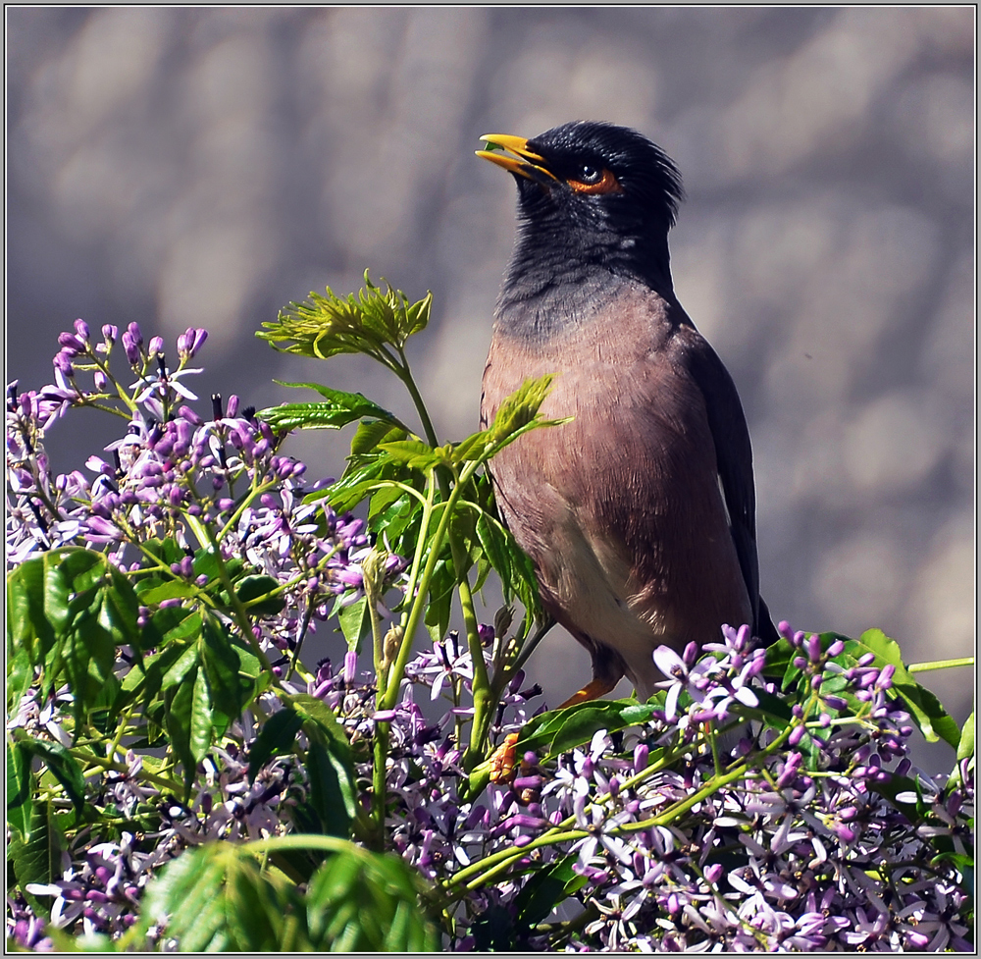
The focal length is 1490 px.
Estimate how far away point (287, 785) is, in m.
0.379
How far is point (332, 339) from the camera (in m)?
0.450
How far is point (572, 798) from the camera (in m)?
0.386
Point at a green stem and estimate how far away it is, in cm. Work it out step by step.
Location: (423, 591)
Edges: (384, 709), (468, 463)
Apparent size = √((468 - 384)² + (709 - 463)²) = 260 px
True size ≈ 6.8 cm
Depth = focal length × true size / apparent size = 1490 × 6.8 / 260 = 39.0 cm
